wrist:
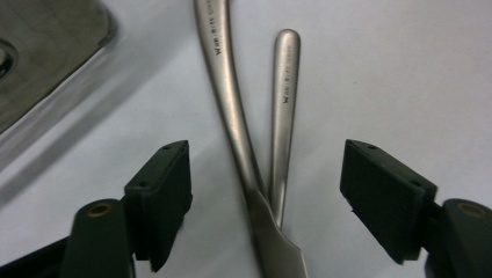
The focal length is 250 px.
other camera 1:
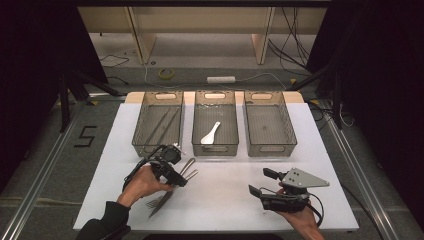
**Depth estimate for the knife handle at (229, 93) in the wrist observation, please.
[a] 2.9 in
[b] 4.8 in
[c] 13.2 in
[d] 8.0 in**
b

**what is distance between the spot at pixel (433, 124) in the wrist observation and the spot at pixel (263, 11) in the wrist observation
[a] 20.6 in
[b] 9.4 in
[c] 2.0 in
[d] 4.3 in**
d

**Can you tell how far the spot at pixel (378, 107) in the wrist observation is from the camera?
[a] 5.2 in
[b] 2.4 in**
a

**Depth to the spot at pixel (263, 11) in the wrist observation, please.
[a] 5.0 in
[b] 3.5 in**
a

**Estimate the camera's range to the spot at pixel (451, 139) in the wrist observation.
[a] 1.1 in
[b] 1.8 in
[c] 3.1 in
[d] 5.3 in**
d

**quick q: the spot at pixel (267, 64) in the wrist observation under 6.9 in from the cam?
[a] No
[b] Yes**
b

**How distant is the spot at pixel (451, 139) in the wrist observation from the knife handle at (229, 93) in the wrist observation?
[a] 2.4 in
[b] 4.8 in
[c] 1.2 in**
b

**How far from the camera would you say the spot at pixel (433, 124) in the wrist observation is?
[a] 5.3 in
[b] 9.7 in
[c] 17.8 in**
a

